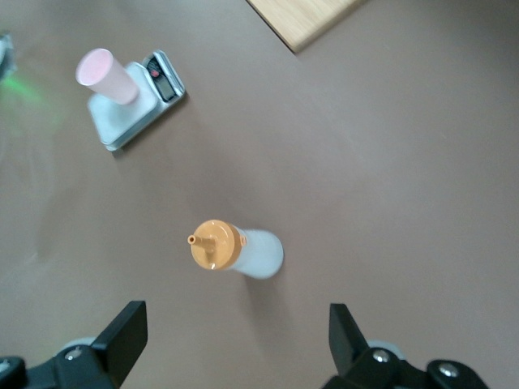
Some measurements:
Q: The cup would fall on which page of a book spread, right or left, if the image is printed as-is?
A) left B) right
A: A
Q: Does a push to the left in the image carry the cup toward or away from the bottle at <235, 250>?
A) away from B) toward
A: A
